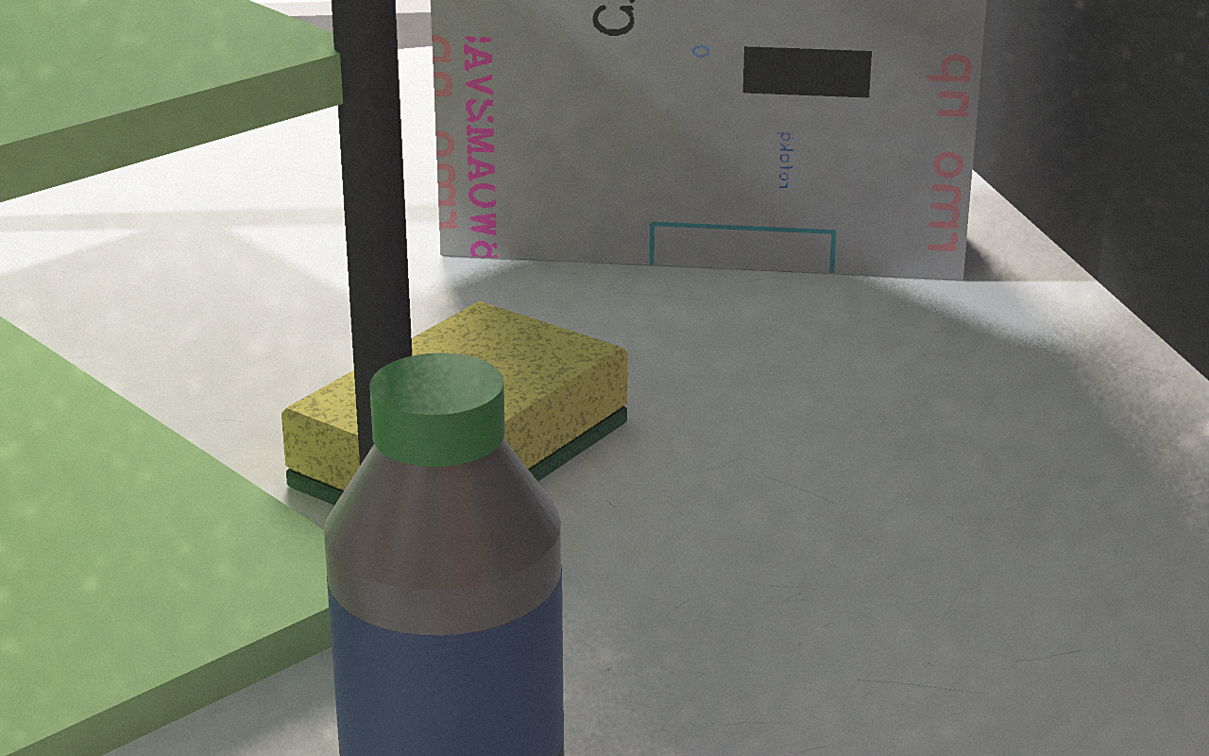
Q: How far back from the lens is the bottle seen at column 445, row 576? (in cm) Leave out the unit.
A: 47.2
Q: Find the depth of the spot at column 55, row 406. (in cm) Leave out the unit.
A: 69.8
Q: Compute the depth of the spot at column 54, row 517 in camera coordinates. (in cm) Leave out the unit.
A: 63.7
Q: Give me the difference in range between the spot at column 117, row 266 and the spot at column 359, row 395, the first being farther. (in cm) Leave out the unit.
A: 25.3
Q: Can you tell me whether the spot at column 499, row 104 or the spot at column 407, row 415 is closer to the camera?
A: spot at column 407, row 415
Q: Straight-line distance, the bottle seen at column 445, row 576 to the spot at column 359, row 395? (in cm) Leave out the unit.
A: 11.4
